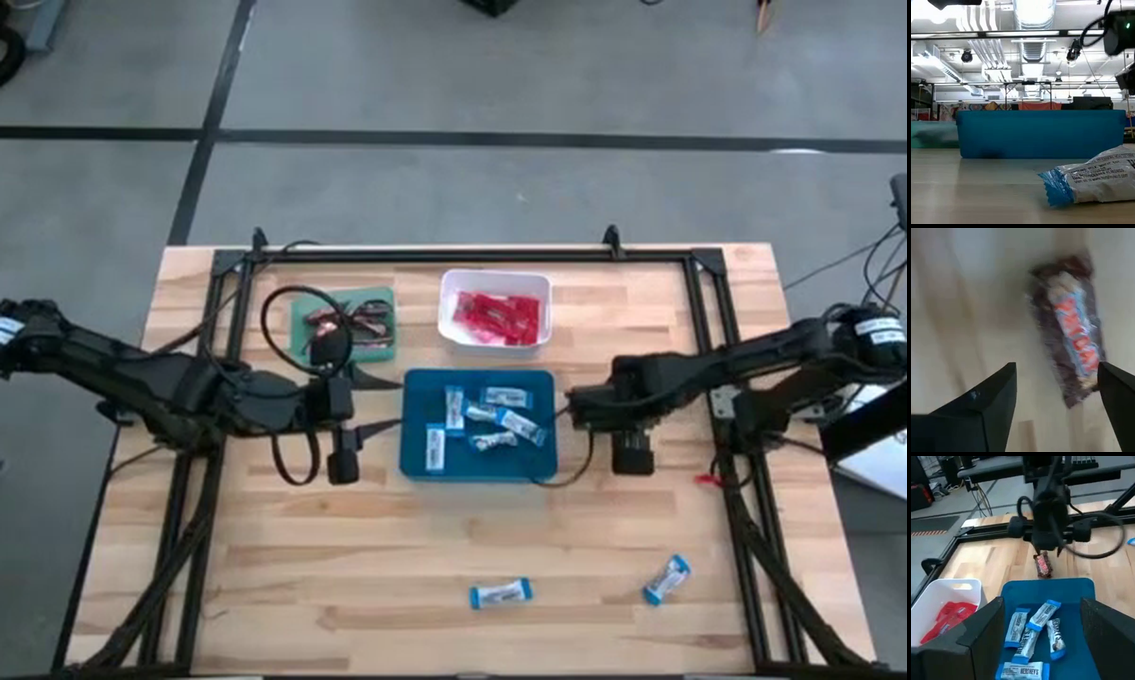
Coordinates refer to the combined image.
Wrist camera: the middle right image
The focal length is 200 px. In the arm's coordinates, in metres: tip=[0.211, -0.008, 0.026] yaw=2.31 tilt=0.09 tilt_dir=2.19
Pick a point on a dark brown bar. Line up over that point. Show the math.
Dark brown bar: pixel (1071, 326)
Spot straight below the gripper: (1056, 354)
Error right in the image ≈ 0.008 m
Error up in the image ≈ 0.019 m
Image right, in the arm's axes = (cos(yaw), sin(yaw)) = (cos(2.31), sin(2.31)) = (-0.674, 0.739)
Image up, in the arm's axes = (-sin(yaw), cos(yaw)) = (-0.739, -0.674)
Move = error right · image right + error up · image up = 0.008 · (-0.674, 0.739) + 0.019 · (-0.739, -0.674) = (-0.019, -0.007) m
Goal = tip + move = (0.211, -0.008) + (-0.019, -0.007) = (0.192, -0.015) m
Distance to move = √((-0.019)² + (-0.007)²) = 0.02025 m
Already lined up (within 0.02 m)? 0.02025 ≥ 0.02, so no
